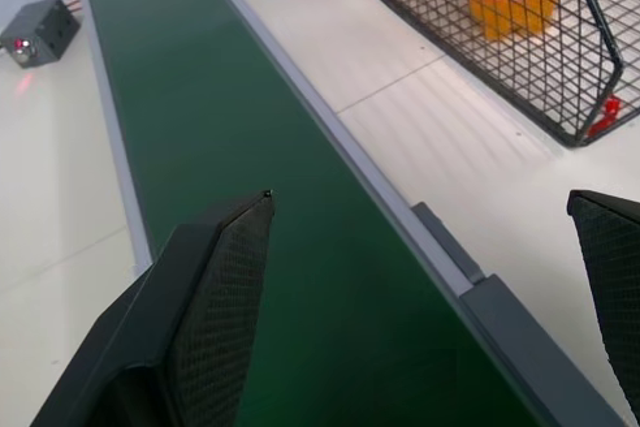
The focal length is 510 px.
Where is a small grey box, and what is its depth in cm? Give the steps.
Position in the image: (37, 31)
Endpoints: (14, 59), (66, 7)
Size in pixels = sqrt((66 - 14)^2 + (59 - 7)^2) = 74 px
Real size ≈ 7.4 cm
Depth = focal length * real size / size in pixels = 510 * 7.4 / 74 = 51.0 cm
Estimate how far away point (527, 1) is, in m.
0.306
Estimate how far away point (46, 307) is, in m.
0.294
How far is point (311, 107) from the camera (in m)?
0.205
